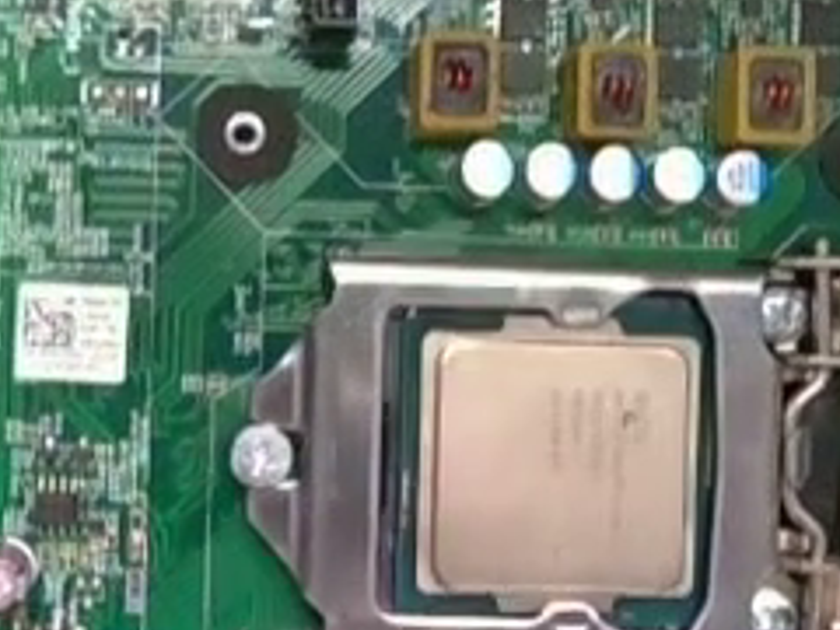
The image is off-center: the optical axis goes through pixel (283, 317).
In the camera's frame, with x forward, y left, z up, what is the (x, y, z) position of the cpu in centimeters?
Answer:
(16.0, -3.2, -1.8)
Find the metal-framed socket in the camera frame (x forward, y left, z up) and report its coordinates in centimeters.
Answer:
(16.1, -0.5, -1.8)
